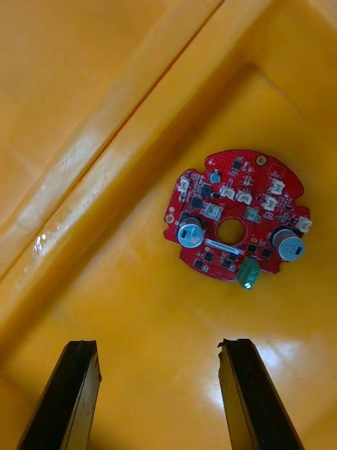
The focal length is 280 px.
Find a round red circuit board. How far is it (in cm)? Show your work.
Position in the image: (239, 217)
Edge pixels: (172, 194), (302, 236)
Apparent size = √((302 - 172)² + (236 - 194)²) = 137 px
Actual size ≈ 9.1 cm
Depth = focal length · actual size / apparent size = 280 · 9.1 / 137 = 18.6 cm
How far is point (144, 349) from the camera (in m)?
0.212
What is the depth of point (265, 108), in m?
0.178
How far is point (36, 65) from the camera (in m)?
0.179
